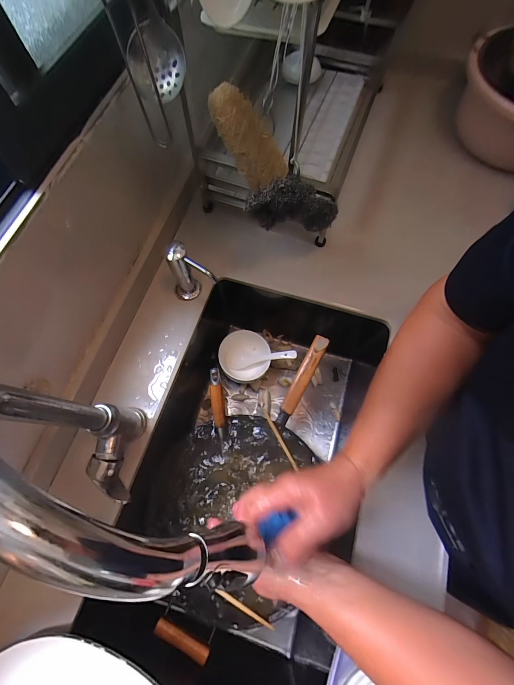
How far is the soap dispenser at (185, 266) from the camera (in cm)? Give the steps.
Edges: (172, 242), (215, 283)
Real size ≈ 10.1 cm
Size in pixels = sqrt((215 - 172)^2 + (283 - 242)^2) = 59 px
Focal length ≈ 300 px
Distance = focal length * real size / size in pixels = 300 * 10.1 / 59 = 51.4 cm
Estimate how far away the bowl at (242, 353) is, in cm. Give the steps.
Edges: (244, 329), (244, 383)
Real size ≈ 12.5 cm
Size in pixels = 383 - 329 = 54 px
Distance = focal length * real size / size in pixels = 300 * 12.5 / 54 = 69.4 cm
